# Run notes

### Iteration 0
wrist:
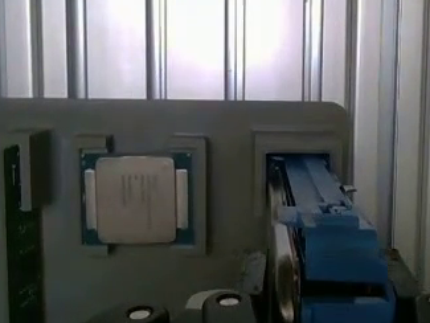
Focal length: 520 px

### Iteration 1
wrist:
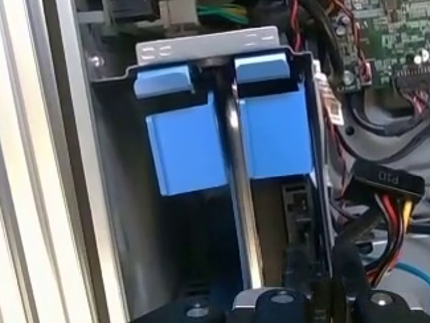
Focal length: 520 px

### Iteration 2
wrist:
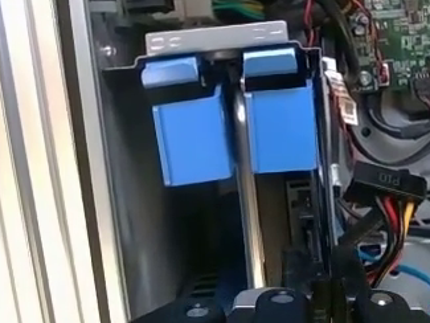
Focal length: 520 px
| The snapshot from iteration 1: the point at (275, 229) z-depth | 175 millimeters |
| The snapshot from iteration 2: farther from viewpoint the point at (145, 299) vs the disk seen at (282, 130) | The point at (145, 299) |
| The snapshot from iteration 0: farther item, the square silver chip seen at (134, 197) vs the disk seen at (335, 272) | The square silver chip |
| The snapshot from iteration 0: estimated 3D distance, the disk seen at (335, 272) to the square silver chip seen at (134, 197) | 148 millimeters |
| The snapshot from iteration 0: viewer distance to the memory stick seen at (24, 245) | 262 millimeters |
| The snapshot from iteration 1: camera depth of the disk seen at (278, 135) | 164 millimeters |
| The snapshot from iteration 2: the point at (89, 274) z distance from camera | 355 millimeters |
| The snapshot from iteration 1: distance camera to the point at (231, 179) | 172 millimeters |
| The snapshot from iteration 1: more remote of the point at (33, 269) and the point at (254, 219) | The point at (33, 269) |
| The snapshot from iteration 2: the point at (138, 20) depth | 182 millimeters |
